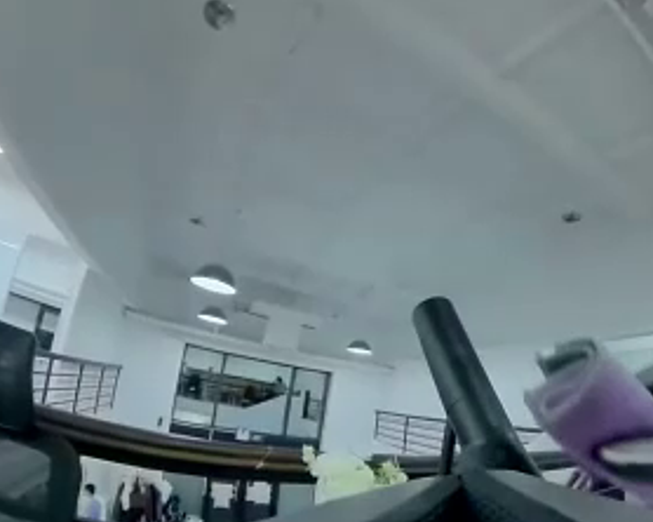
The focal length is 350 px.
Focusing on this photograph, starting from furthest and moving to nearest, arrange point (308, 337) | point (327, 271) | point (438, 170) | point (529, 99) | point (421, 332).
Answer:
point (308, 337)
point (327, 271)
point (438, 170)
point (529, 99)
point (421, 332)

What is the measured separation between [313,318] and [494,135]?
15.080 feet

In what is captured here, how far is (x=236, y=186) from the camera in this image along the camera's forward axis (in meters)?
4.049

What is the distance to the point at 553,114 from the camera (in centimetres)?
235.3

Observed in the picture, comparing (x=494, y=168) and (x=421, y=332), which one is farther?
(x=494, y=168)

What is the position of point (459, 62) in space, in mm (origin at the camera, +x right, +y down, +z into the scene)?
(851, -1467, 2277)

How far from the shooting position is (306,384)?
643.2 centimetres

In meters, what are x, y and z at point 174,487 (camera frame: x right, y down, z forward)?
(-2.826, 3.664, 5.592)

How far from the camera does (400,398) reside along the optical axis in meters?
5.944

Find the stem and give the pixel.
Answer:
(454, 389)

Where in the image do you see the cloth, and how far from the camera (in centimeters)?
(597, 398), 14.4 centimeters

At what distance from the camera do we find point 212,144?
354.6 cm

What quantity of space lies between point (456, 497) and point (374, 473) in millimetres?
499

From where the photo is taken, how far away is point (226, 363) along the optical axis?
670.1 centimetres

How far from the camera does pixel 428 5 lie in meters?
2.011

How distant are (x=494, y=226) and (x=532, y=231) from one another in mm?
483

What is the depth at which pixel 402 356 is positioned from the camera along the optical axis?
6191 mm

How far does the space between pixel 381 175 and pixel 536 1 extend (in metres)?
2.098

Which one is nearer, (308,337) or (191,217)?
(191,217)
